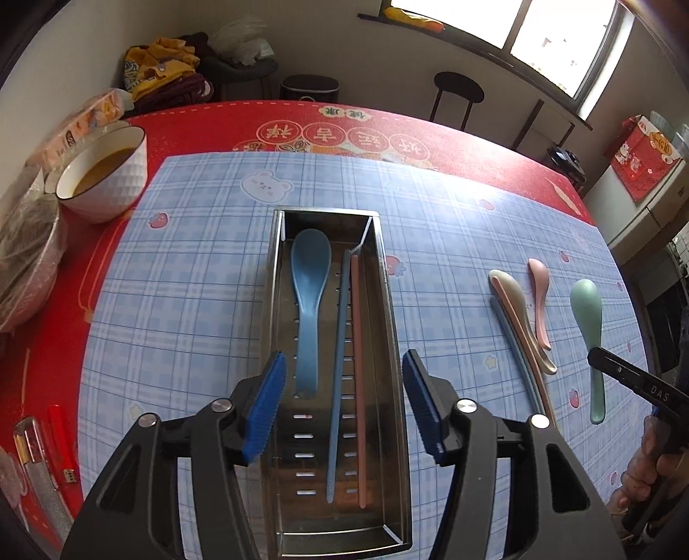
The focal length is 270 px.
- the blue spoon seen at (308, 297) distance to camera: 21.9 cm
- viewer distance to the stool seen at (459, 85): 84.9 cm
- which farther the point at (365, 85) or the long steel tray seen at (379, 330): the point at (365, 85)
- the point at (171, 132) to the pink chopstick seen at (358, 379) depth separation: 13.6 cm
